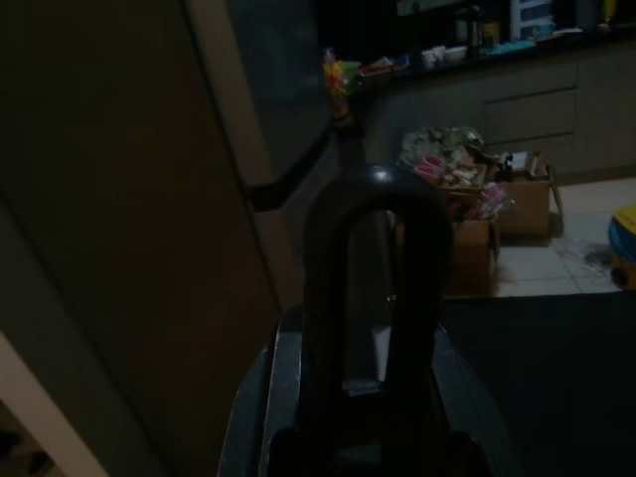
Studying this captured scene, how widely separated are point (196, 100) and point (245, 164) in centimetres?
11.2

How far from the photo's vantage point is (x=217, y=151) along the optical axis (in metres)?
0.599

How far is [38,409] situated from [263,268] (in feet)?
1.972

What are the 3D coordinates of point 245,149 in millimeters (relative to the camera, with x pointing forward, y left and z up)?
(589, 108, 126)

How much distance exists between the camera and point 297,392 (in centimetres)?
7.0

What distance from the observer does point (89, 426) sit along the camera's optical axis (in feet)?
2.886

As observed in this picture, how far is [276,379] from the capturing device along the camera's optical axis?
0.073 meters

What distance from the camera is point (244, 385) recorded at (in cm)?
7.6

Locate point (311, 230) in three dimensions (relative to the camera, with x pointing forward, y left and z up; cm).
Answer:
(6.6, 0.1, 0.1)

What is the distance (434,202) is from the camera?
6.5cm

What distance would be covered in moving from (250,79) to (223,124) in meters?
0.076

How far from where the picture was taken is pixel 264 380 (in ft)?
0.242

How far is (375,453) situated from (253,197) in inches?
22.47

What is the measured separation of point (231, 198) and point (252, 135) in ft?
0.361

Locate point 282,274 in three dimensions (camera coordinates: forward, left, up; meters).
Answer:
(0.690, 0.063, -0.068)

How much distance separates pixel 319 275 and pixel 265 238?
1.971ft

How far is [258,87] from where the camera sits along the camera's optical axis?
1.898ft

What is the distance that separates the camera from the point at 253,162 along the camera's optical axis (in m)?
0.596
